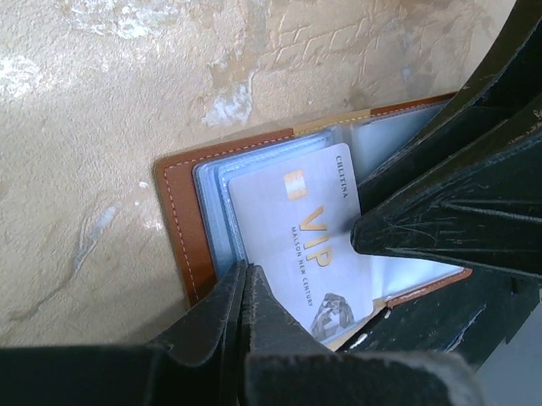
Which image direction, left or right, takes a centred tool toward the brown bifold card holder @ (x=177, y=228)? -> left
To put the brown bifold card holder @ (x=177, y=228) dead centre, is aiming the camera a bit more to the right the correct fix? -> no
